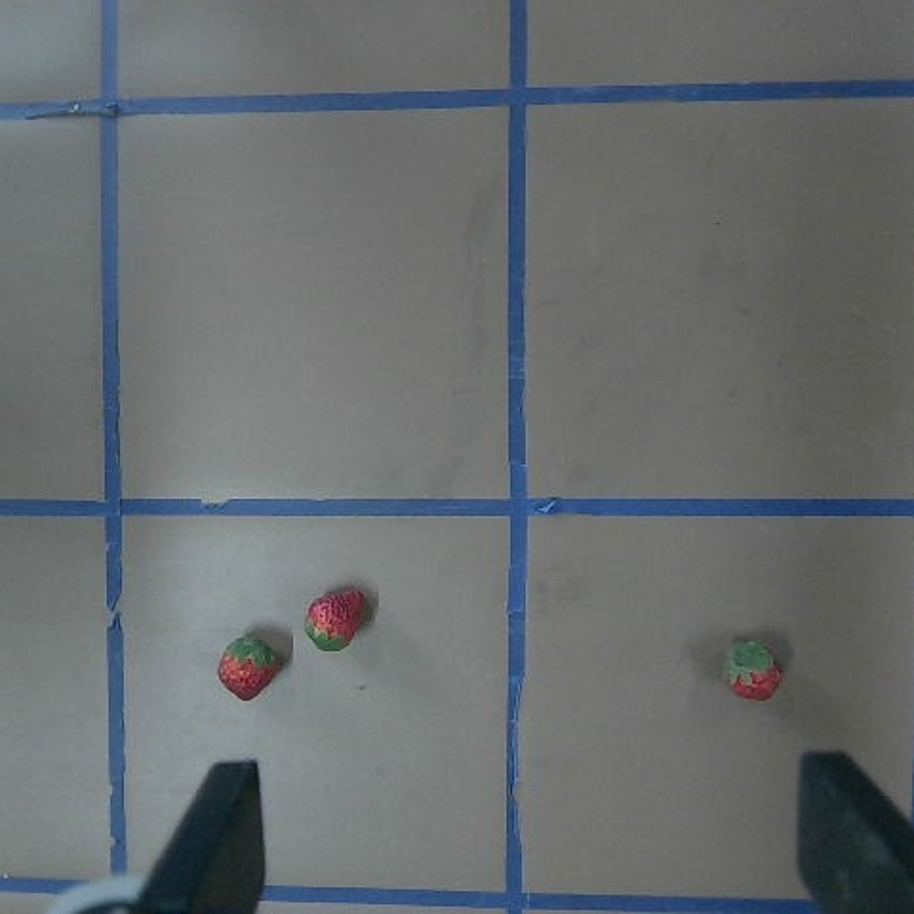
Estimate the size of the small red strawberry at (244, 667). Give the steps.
True size ~ 3.2 cm
Opposite edges: (226, 686), (267, 645)
Apparent size = sqrt((267 - 226)**2 + (686 - 645)**2) = 58 px
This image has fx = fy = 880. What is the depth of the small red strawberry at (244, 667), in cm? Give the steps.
Depth = focal length * true size / apparent size = 880 * 3.2 / 58 = 48.6 cm
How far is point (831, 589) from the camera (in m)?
0.513
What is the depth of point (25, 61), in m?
0.528
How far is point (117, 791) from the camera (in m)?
0.538
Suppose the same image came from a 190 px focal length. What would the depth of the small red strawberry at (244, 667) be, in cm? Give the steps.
Depth = focal length * true size / apparent size = 190 * 3.2 / 58 = 10.5 cm
